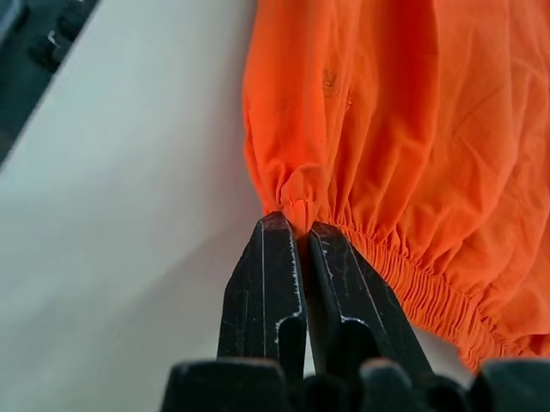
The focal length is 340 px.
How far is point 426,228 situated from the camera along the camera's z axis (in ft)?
0.410

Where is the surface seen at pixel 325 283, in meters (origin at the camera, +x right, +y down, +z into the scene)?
(0.011, 0.015, 0.066)

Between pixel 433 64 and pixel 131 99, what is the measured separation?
0.384 feet

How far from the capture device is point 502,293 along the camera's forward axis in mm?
142

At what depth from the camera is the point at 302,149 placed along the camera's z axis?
10.0 cm

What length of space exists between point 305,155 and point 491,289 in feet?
0.347

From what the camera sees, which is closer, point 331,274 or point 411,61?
point 331,274

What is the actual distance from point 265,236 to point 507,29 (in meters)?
0.173

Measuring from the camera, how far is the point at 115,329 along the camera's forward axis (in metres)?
0.112

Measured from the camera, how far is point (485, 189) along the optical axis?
13.9cm

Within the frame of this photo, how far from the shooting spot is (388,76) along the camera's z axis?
0.131 m

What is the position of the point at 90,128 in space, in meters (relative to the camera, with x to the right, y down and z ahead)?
(-0.059, -0.026, 0.111)

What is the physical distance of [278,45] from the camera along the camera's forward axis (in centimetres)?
11.0

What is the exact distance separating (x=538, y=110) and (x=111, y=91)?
205 millimetres

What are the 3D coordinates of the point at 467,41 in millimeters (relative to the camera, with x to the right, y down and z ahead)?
(89, -75, 152)

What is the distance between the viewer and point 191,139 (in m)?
0.126

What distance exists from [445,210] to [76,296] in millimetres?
134

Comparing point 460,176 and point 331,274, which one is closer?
point 331,274

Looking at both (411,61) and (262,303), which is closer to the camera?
(262,303)

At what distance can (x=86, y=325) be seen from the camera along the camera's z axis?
10.8 cm

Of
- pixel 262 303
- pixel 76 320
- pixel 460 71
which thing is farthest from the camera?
pixel 460 71

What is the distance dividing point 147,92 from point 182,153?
0.97 inches

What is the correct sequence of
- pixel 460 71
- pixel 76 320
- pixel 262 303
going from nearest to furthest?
pixel 262 303, pixel 76 320, pixel 460 71
